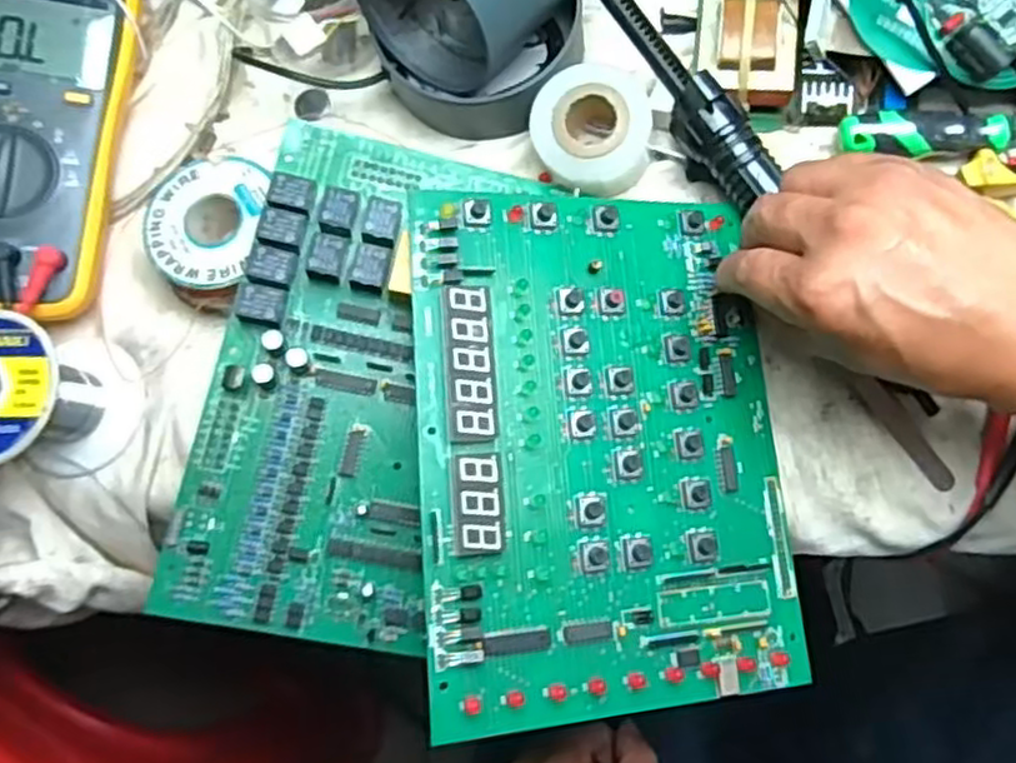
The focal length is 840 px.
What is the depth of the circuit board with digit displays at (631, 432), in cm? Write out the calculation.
Edge pixels: (565, 191), (565, 726)
Actual size ~ 22.6 cm
Size in pixels = 726 - 191 = 535 px
Distance from the camera = focal length * actual size / size in pixels = 840 * 22.6 / 535 = 35.5 cm
